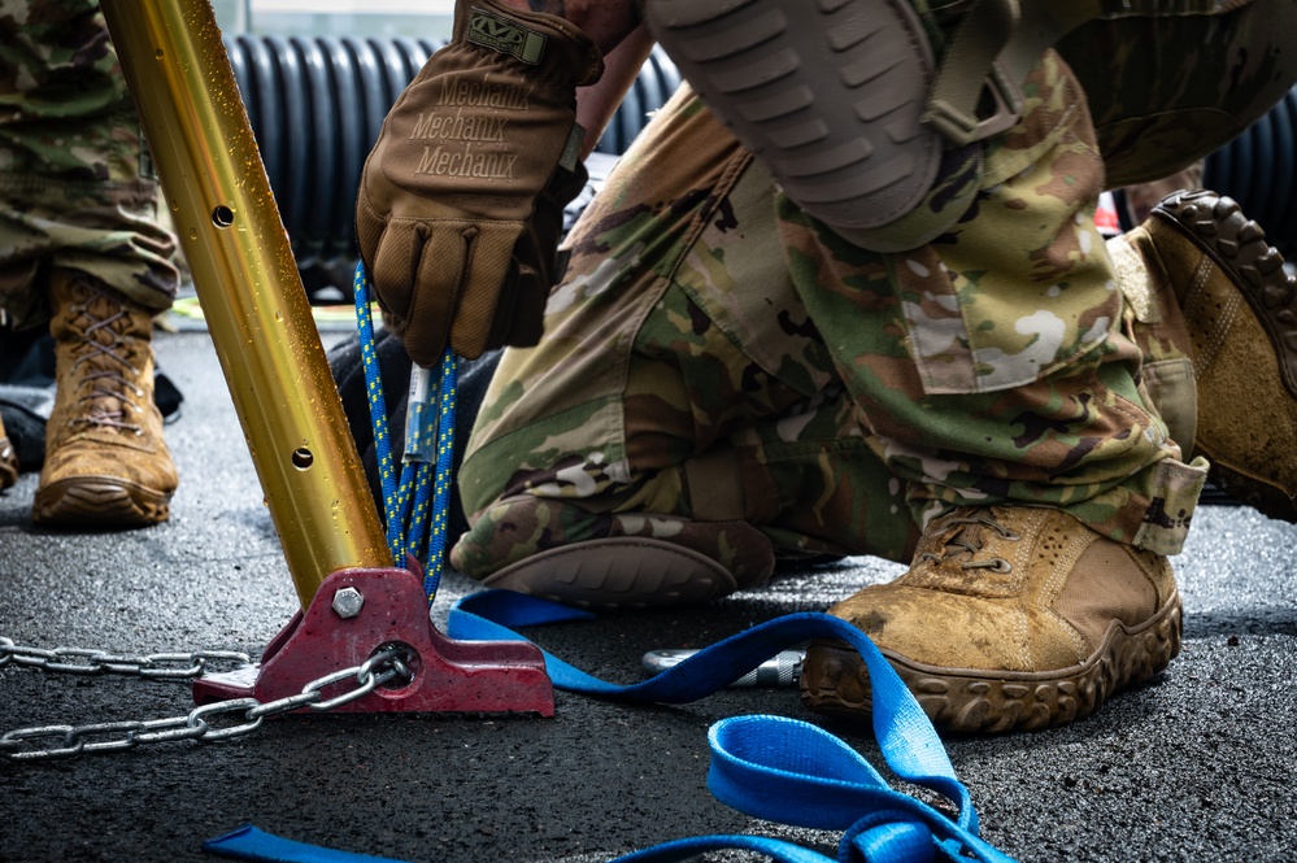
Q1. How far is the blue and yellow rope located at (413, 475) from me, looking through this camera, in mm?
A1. 1648 mm or so.

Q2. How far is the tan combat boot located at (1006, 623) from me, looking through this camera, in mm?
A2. 1626 mm or so.

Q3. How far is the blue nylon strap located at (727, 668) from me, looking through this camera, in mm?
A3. 1601 mm or so.

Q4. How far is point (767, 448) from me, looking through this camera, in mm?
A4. 1974 mm or so.

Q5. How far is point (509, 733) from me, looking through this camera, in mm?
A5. 1561 mm or so.

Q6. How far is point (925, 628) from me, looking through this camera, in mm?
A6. 1608 mm or so.

